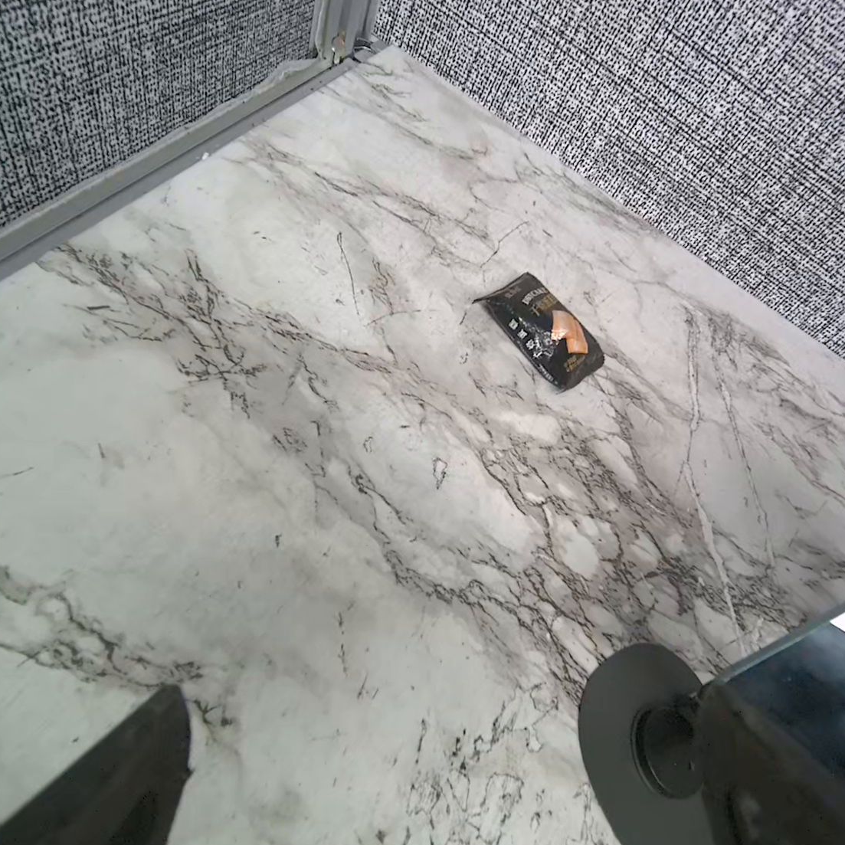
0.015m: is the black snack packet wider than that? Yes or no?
Yes
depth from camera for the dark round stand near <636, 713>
Roughly 0.230m.
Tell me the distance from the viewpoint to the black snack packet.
Roughly 0.306m from the viewpoint.
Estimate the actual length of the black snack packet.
About 0.070m.
